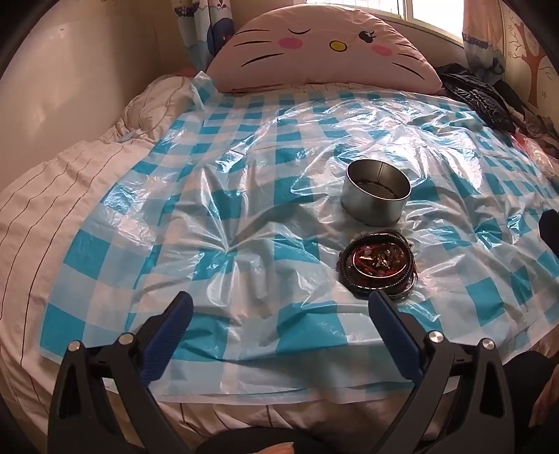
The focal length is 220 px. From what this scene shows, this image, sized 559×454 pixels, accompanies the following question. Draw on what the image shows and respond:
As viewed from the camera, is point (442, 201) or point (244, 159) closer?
point (442, 201)

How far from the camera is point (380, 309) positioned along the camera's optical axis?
0.299 ft

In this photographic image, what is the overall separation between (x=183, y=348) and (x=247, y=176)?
0.280m

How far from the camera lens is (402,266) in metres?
0.197

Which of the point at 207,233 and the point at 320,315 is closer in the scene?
the point at 320,315

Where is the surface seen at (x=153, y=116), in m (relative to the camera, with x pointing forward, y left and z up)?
(0.526, 0.409, 0.379)

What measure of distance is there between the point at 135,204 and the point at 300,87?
0.796 metres

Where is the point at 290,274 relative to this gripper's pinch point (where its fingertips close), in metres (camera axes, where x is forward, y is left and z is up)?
(0.073, -0.010, -0.004)

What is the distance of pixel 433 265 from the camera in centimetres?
20.9

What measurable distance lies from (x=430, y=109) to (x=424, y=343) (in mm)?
867

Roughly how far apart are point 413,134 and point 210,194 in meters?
0.466

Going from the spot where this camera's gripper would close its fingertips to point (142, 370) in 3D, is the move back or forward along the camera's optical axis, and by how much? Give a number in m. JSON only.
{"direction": "back", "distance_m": 0.076}

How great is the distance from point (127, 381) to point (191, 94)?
2.487 ft

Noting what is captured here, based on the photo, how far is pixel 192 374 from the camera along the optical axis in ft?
0.478

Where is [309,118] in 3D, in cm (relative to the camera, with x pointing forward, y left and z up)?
(54.5, -8.3, 32.8)

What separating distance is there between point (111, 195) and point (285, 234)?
0.918 feet

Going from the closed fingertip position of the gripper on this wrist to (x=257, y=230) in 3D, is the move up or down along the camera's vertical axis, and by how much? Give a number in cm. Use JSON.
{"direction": "up", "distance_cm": 4.0}

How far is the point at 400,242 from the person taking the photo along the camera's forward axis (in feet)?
0.690

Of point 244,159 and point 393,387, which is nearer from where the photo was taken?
point 393,387

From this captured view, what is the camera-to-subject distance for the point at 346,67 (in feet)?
2.163

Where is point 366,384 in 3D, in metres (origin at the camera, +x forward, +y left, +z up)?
(0.121, -0.064, -0.111)

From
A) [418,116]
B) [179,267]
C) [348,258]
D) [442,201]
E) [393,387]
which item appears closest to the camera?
[393,387]

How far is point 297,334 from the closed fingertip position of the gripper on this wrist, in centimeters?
5.4

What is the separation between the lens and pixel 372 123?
0.482 metres

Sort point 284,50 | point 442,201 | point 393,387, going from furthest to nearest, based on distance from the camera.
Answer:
point 284,50 > point 442,201 > point 393,387

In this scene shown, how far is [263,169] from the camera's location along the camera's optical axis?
0.359 metres

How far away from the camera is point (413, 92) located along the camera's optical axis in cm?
65.3
